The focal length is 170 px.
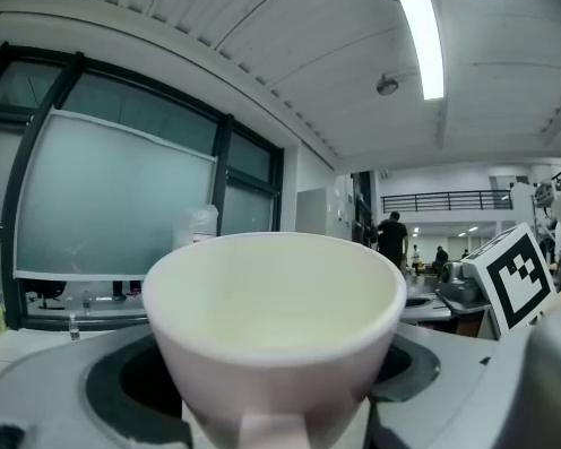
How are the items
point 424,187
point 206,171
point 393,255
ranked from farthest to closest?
point 424,187, point 393,255, point 206,171

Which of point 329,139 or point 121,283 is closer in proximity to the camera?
point 121,283

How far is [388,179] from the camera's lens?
257.02 inches

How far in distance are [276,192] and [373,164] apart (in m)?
1.807

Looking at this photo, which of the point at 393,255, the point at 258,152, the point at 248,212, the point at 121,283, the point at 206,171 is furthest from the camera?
the point at 393,255

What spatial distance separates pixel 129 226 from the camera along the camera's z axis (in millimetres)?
1059

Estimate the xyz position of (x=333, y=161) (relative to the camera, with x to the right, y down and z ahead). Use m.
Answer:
(0.958, -1.159, 2.990)

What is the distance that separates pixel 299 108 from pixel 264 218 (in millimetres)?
1507

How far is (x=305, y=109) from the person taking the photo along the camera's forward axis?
199.0 cm

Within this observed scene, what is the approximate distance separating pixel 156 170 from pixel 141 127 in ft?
1.528

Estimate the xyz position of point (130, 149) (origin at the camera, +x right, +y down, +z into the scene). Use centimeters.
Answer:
(-120.1, -63.5, 105.6)

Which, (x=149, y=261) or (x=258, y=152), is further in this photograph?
(x=258, y=152)

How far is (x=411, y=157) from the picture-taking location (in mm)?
2313

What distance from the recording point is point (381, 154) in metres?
2.608

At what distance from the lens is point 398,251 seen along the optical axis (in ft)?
9.621

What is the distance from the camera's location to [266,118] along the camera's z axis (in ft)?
5.961

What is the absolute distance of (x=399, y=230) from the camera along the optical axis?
2.967 m

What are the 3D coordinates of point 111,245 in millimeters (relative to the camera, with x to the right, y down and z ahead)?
(-1264, 139, 941)

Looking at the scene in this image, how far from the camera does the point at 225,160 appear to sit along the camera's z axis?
66.10 inches

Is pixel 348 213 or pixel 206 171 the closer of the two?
pixel 206 171

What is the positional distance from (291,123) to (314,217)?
1.256 metres

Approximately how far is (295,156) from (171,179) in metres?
1.572

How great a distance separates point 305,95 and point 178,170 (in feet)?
5.401
